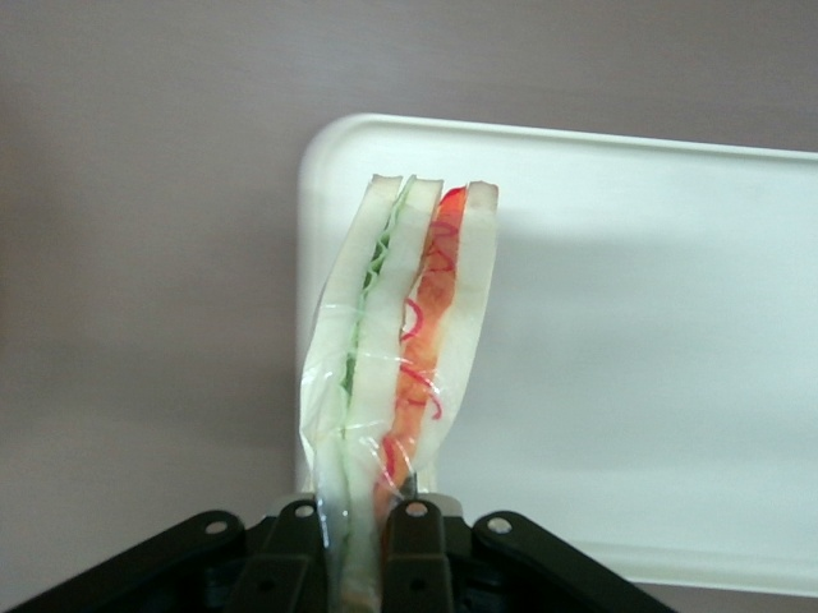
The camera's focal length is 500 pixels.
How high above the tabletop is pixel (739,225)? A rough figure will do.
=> 0.00 m.
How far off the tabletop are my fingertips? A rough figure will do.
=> 0.12 m.
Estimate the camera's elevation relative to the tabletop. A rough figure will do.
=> 0.26 m.
